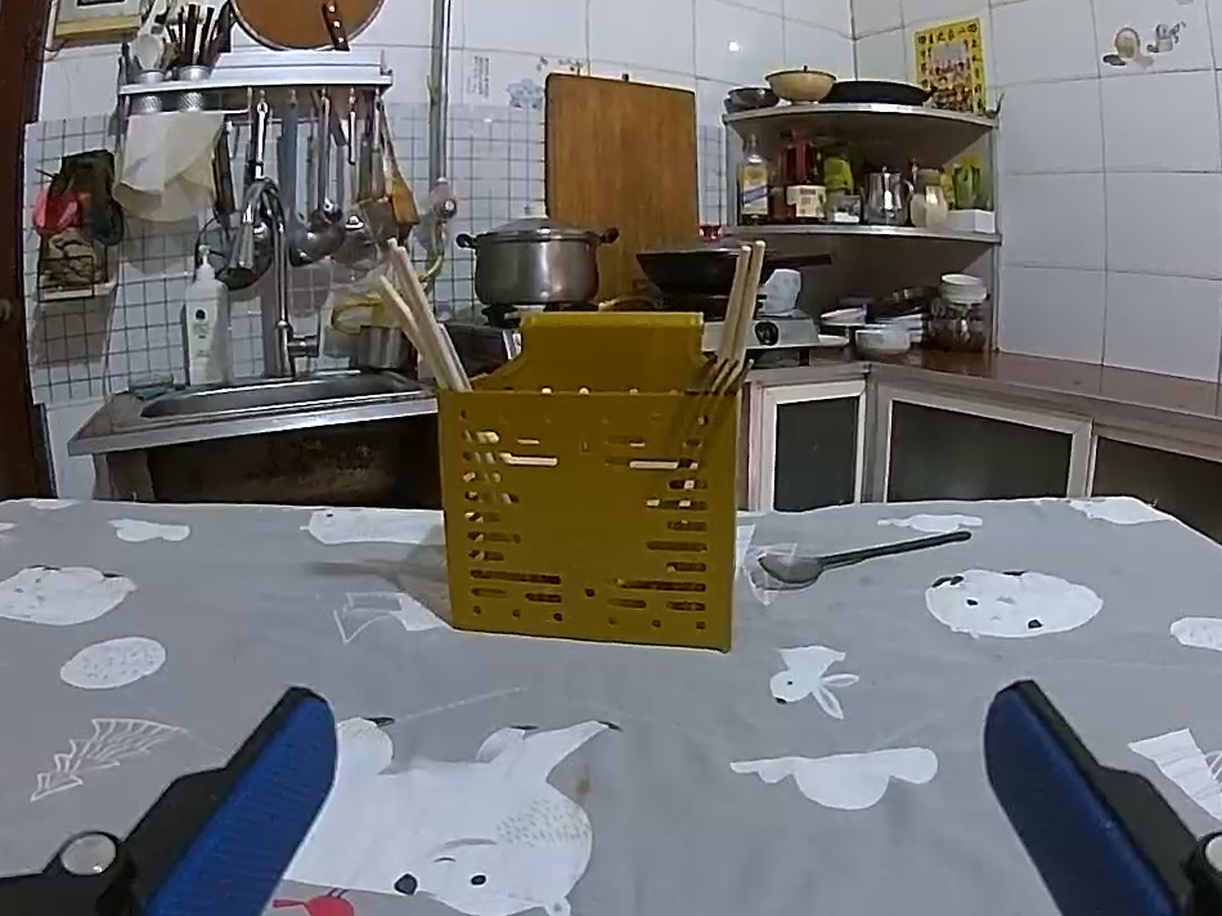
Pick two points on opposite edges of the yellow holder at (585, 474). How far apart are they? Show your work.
Actual size ≈ 15.0 cm
Edges: (441, 476), (734, 482)
Size in the image = sqrt((734 - 441)^2 + (482 - 476)^2) = 293 px
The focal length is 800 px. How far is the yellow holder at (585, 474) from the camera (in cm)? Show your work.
Distance from the camera = focal length * actual size / size in the image = 800 * 15.0 / 293 = 41.0 cm
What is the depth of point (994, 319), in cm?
201.1
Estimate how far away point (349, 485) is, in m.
1.233
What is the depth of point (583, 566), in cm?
40.1
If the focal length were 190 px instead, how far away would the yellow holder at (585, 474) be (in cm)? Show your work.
Distance from the camera = focal length * actual size / size in the image = 190 * 15.0 / 293 = 9.7 cm
